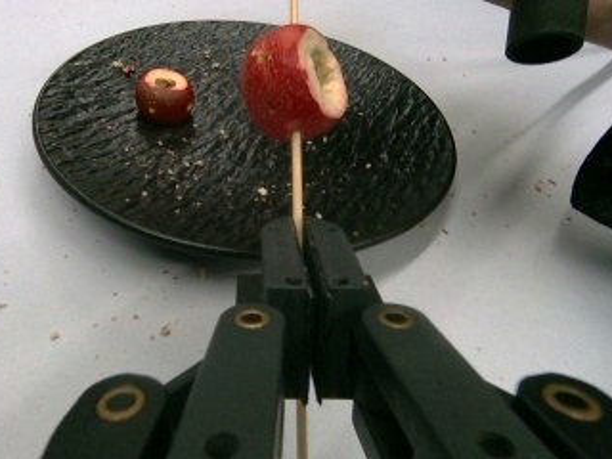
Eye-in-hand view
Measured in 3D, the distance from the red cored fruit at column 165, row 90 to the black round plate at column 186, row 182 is 2.2 inches.
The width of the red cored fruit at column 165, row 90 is 1.1 inches.
